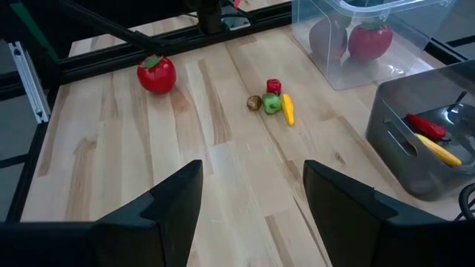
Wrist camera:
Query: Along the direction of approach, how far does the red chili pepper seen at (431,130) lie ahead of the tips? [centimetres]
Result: 21.3 centimetres
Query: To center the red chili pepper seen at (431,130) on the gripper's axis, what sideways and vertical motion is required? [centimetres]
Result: right 25.8 centimetres and down 5.7 centimetres
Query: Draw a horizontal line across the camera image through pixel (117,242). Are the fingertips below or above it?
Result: above
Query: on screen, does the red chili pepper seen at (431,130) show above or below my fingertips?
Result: above
